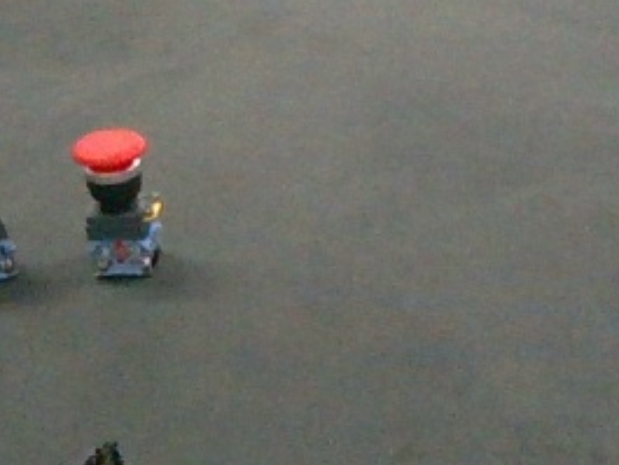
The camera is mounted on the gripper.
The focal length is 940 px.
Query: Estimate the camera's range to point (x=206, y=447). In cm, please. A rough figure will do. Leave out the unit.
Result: 42
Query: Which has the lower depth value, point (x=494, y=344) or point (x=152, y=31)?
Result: point (x=494, y=344)
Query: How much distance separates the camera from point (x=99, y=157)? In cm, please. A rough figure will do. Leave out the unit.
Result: 51
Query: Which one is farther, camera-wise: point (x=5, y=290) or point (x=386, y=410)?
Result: point (x=5, y=290)
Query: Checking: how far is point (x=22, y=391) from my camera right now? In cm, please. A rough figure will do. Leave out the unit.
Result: 47
